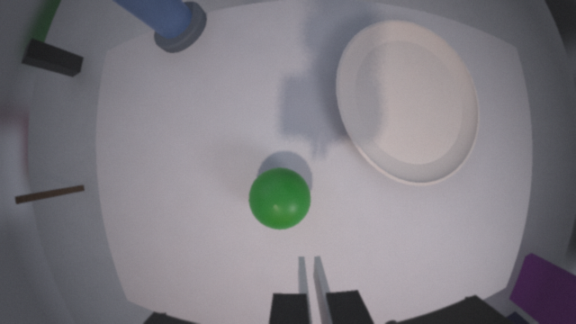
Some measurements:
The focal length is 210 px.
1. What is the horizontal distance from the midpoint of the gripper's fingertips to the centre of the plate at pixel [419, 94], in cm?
about 19.9 cm
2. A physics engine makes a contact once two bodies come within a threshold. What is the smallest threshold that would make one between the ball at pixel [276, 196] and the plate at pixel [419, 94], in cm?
about 6.8 cm
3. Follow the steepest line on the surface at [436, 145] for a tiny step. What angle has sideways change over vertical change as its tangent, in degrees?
about 90°
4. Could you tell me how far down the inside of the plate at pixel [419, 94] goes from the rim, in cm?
about 1.5 cm
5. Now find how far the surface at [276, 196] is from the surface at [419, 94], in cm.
about 22.5 cm
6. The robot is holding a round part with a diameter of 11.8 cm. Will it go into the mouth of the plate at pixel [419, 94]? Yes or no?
yes
